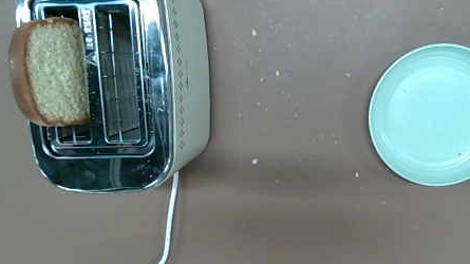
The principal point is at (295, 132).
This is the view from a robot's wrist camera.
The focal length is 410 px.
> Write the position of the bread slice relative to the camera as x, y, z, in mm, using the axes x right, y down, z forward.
(-233, -69, 380)
